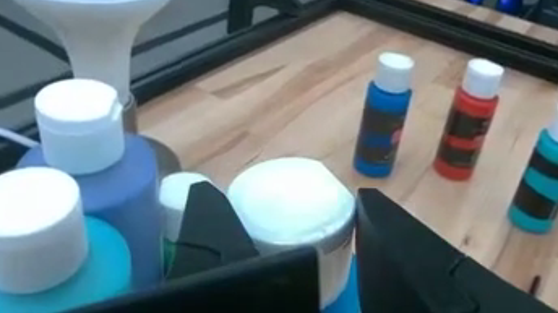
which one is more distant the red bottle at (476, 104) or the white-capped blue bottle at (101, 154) red bottle
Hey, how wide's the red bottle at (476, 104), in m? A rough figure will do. 0.03
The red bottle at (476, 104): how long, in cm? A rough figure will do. 10
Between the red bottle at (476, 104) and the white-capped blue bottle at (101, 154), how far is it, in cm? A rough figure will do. 29
